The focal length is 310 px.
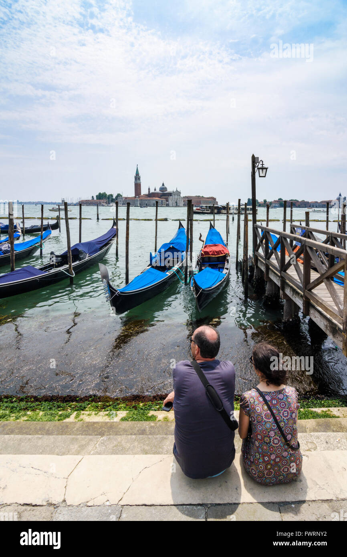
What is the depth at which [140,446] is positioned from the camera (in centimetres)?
277

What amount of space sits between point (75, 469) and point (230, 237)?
3515 centimetres

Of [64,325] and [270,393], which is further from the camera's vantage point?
[64,325]

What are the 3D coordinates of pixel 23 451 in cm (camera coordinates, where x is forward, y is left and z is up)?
(279, 133, -153)

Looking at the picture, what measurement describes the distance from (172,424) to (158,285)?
7.37m

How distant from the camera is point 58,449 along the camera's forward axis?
2.79 metres

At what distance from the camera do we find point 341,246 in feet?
26.0

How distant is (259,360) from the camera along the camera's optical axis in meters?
2.17

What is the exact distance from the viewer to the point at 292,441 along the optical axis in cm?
212

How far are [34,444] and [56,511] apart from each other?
991mm

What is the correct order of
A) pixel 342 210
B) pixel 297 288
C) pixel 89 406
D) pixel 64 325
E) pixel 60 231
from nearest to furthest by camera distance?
1. pixel 89 406
2. pixel 297 288
3. pixel 64 325
4. pixel 342 210
5. pixel 60 231

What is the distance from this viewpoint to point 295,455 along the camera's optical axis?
2154 millimetres

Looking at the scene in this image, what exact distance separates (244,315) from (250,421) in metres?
7.24

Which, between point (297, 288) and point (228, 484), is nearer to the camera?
point (228, 484)

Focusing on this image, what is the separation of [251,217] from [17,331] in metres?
71.9

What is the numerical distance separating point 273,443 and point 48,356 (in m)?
5.60

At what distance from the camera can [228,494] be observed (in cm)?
212

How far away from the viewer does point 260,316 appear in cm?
902

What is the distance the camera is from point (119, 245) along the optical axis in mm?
27641

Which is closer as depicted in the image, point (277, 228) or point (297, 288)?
point (297, 288)

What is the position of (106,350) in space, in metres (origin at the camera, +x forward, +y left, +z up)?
(6.89, 1.46, -1.59)

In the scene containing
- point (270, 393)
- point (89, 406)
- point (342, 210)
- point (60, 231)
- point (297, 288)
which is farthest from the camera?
point (60, 231)

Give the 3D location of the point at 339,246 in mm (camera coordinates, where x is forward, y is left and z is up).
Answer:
(7746, -4093, 785)
